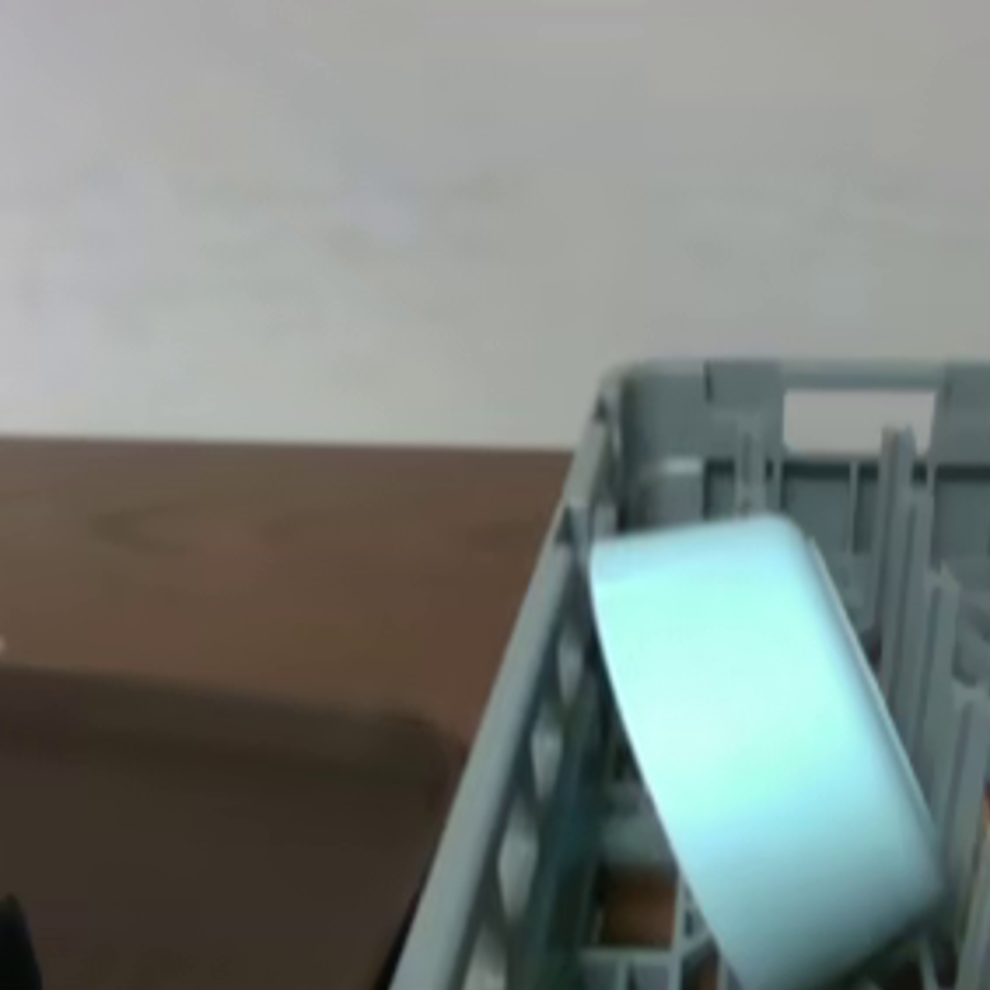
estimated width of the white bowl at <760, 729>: 52 mm
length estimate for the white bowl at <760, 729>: 103 mm
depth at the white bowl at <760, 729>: 225 mm
